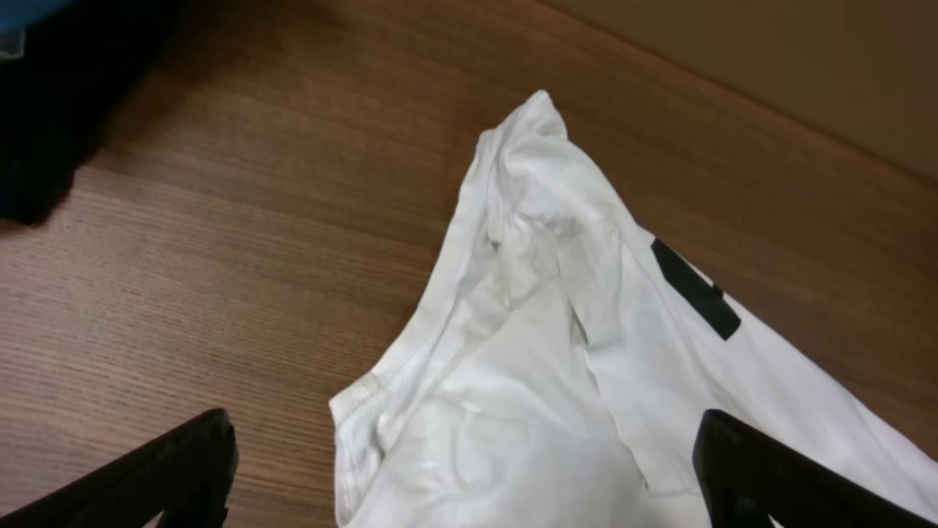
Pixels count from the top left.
How close are the fingertips to the white garment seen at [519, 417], distance-wise (cm)? Leave out the unit.

18.0

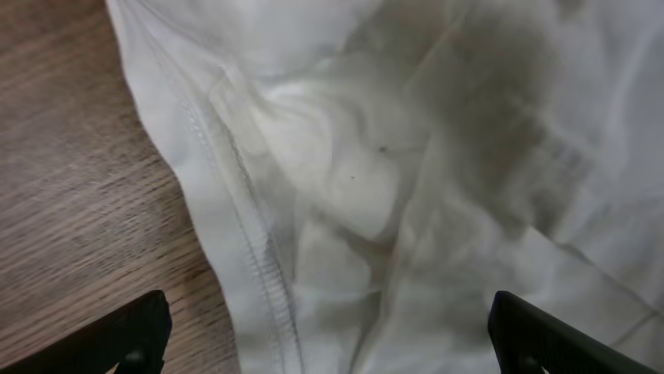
How close are the fingertips to the white garment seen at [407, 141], distance-wise (cm)? Leave out the unit.

5.7

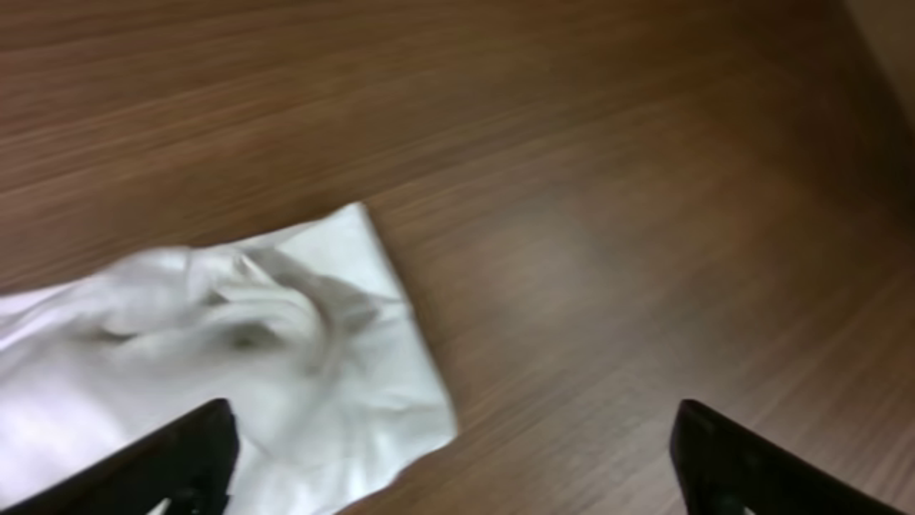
How close are the fingertips to the white fabric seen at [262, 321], distance-wise (cm)? Leave out the unit.

18.0

